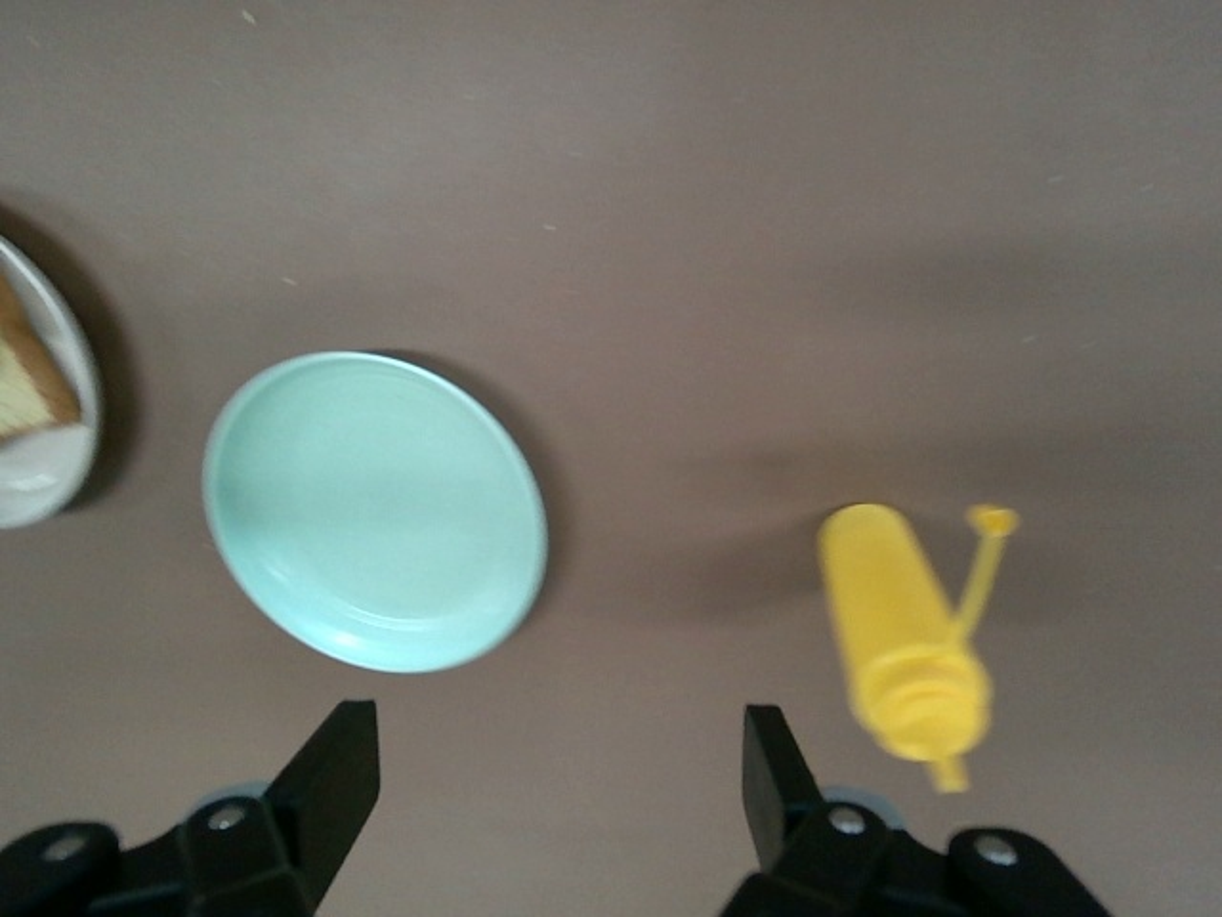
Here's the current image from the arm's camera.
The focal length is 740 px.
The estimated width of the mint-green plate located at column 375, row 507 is 20.1 cm.
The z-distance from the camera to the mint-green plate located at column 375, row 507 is 43.7 cm.
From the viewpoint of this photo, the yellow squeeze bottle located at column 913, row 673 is 27.2 cm away.
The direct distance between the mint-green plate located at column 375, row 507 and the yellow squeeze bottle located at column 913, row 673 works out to 30.6 cm.
